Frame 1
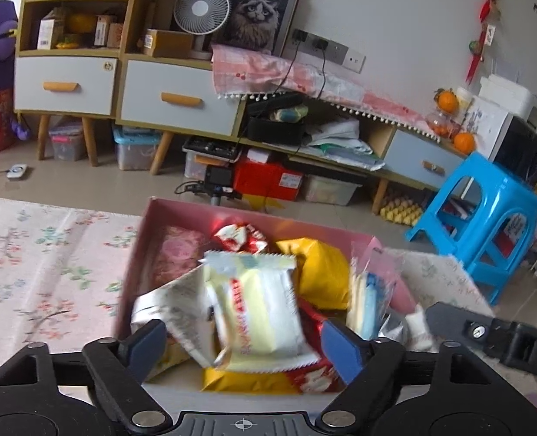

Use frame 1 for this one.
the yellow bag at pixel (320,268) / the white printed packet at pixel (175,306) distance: 5.1in
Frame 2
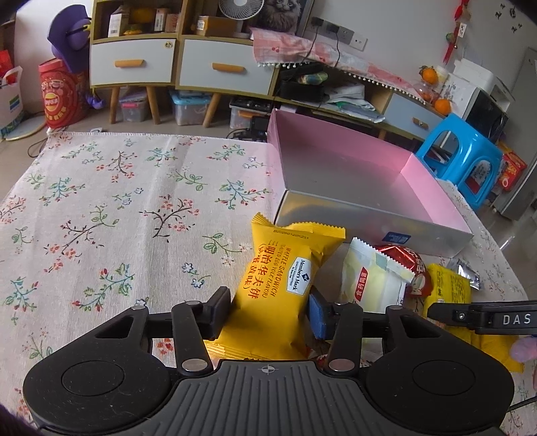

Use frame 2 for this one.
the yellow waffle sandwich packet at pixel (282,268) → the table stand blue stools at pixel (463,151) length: 43.0in
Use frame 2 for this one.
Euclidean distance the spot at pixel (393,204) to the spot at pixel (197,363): 12.5in
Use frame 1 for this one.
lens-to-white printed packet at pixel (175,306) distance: 7.2in
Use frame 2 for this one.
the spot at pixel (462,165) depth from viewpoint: 31.1in
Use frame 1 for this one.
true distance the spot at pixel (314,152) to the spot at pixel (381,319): 34.8in
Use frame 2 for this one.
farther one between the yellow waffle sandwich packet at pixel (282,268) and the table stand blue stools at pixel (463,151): The table stand blue stools
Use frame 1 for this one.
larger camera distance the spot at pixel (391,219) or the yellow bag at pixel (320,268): The spot at pixel (391,219)
